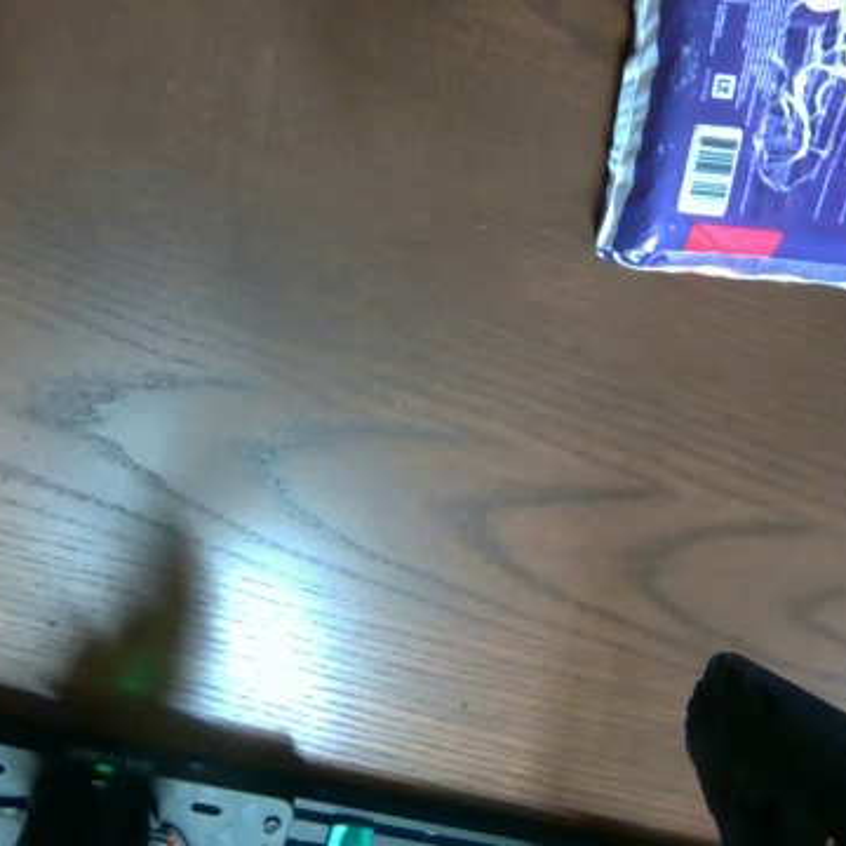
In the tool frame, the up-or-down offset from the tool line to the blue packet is 0.050 m up.
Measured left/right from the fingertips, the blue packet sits 0.186 m to the right.
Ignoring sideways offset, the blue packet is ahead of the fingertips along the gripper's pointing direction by 0.253 m.
